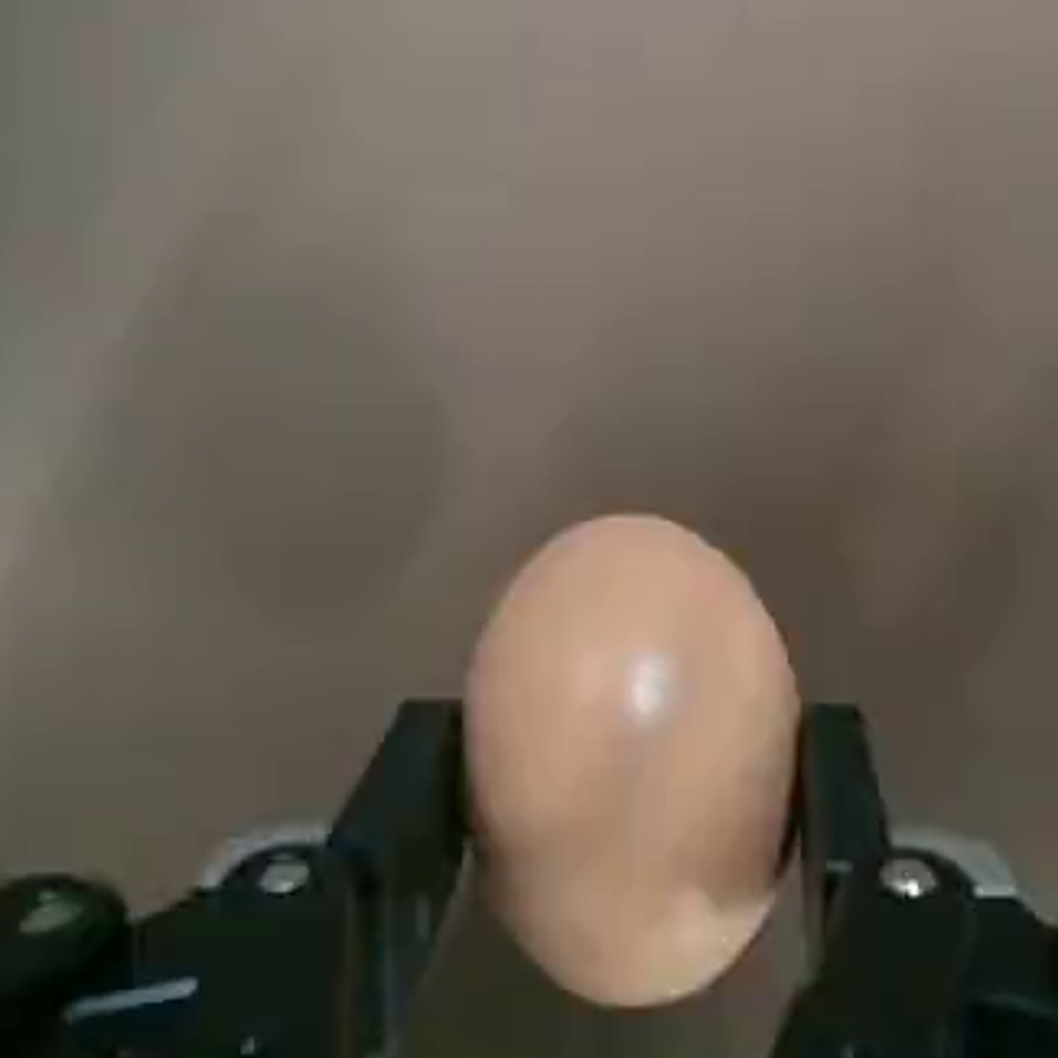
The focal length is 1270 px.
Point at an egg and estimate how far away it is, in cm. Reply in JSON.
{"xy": [626, 682], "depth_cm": 13.9}
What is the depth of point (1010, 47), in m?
0.247
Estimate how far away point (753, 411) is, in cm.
22.5
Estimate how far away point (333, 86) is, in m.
0.209
